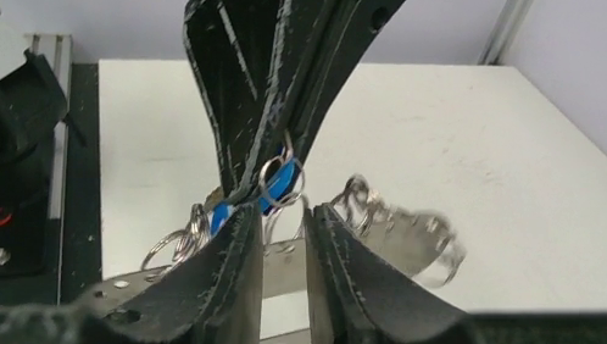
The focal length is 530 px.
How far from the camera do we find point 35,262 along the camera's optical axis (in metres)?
0.46

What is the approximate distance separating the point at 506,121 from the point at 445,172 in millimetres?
192

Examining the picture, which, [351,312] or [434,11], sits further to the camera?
[434,11]

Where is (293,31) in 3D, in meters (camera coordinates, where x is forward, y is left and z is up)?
(0.175, 0.004, 0.047)

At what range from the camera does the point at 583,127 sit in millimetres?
815

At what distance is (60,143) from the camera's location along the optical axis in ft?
1.91

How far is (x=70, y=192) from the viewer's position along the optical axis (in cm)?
53.5

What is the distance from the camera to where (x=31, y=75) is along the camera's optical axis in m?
0.44

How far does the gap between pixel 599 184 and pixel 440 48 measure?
35.5 cm

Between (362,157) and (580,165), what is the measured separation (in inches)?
12.88

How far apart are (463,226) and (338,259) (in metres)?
0.54

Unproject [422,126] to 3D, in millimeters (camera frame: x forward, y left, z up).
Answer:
(741, -166, 65)

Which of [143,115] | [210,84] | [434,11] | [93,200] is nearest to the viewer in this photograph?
[210,84]

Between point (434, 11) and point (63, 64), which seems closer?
point (63, 64)

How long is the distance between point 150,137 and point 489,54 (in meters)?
0.65

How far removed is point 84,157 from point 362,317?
0.56 m

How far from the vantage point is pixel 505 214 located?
2.091 feet

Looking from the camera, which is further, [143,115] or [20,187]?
[143,115]

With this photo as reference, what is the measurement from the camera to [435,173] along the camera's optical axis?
2.198 ft

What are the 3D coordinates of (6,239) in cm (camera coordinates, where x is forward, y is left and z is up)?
(46.6, 26.8, -6.1)

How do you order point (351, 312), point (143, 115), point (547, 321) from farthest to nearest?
point (143, 115), point (351, 312), point (547, 321)

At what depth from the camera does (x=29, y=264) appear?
1.488 feet

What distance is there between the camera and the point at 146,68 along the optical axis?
718mm
